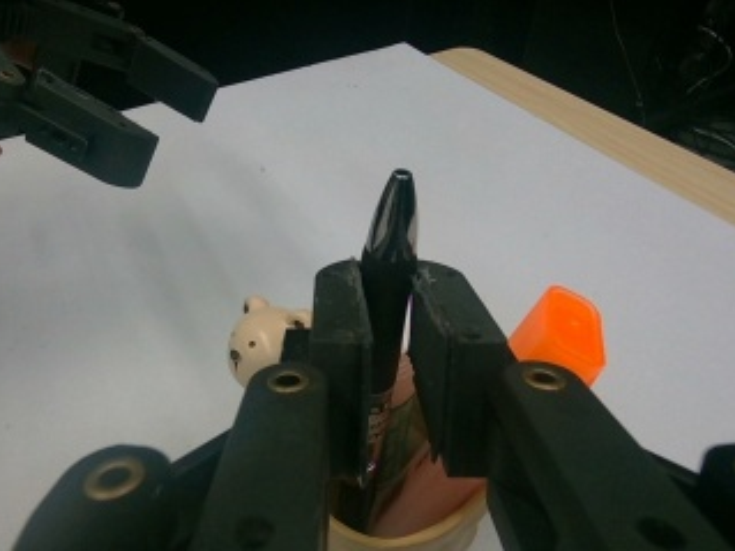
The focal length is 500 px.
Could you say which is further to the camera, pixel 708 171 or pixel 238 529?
pixel 708 171

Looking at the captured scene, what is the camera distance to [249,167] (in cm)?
38.1

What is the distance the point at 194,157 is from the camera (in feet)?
1.279

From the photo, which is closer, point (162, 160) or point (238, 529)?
point (238, 529)

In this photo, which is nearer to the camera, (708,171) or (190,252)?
(190,252)

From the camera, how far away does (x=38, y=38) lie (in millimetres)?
205

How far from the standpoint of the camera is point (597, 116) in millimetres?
485

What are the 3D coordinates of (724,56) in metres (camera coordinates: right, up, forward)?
(1.074, 0.661, 1.558)

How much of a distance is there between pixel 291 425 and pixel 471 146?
37.6cm

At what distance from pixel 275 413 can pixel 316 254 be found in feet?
0.826

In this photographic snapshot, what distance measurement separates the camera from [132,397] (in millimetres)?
236

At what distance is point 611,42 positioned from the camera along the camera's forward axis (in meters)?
1.325

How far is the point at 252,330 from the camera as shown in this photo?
0.135m

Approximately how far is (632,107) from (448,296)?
5.116ft

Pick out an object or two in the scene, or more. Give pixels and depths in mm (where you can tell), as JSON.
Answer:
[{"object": "holder", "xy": [395, 536]}, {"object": "black pen", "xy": [390, 224], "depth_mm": 95}]

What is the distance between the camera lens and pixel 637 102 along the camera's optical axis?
139.1cm

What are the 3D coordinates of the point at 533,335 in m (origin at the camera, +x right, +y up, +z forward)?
(0.036, -0.013, 0.112)
